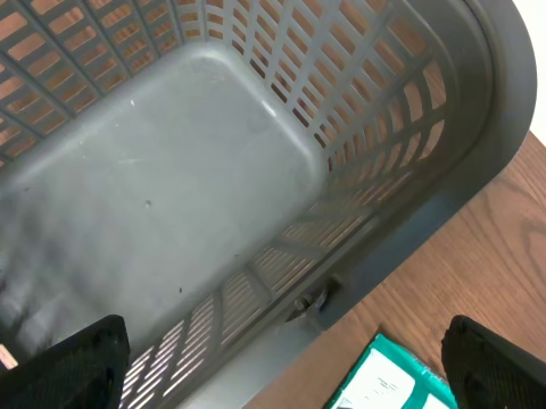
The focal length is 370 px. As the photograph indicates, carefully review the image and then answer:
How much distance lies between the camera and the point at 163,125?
41.9cm

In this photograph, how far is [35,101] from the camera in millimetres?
346

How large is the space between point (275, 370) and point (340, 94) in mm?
271

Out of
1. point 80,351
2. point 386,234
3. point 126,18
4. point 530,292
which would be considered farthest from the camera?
point 530,292

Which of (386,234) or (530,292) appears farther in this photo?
(530,292)

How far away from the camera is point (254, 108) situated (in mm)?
435

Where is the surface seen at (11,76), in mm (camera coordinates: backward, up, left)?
(-310, 106, 216)

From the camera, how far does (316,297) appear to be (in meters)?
0.152

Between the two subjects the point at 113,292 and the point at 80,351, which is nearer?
the point at 80,351

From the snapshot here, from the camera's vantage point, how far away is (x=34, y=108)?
1.155 feet

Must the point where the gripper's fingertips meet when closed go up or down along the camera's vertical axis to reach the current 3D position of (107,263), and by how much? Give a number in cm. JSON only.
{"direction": "down", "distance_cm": 2.8}

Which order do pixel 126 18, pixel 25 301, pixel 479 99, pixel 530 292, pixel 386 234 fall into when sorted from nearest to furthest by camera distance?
pixel 386 234
pixel 479 99
pixel 126 18
pixel 25 301
pixel 530 292

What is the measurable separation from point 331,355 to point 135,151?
0.316 metres

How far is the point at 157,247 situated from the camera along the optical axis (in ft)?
1.319

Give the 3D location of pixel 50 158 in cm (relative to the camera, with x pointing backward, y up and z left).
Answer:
(-40.1, 4.9, 23.8)

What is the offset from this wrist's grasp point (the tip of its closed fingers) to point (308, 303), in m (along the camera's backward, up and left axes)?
(-0.058, -0.008, -0.013)

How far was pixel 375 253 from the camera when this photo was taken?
159 mm

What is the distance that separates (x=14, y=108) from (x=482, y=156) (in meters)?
0.374

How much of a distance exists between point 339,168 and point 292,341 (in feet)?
0.939

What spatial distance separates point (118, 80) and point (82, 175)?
0.360 feet

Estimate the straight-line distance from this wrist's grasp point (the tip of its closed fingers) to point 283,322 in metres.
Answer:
0.060

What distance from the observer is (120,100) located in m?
0.412

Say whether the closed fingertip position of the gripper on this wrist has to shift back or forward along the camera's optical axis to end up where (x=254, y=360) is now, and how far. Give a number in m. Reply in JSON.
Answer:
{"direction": "forward", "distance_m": 0.054}

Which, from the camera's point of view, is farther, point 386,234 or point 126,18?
point 126,18

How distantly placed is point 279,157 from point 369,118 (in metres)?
0.126

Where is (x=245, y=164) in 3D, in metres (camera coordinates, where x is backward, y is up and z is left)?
(-0.424, 0.046, 0.031)

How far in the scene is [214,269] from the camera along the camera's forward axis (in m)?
0.404
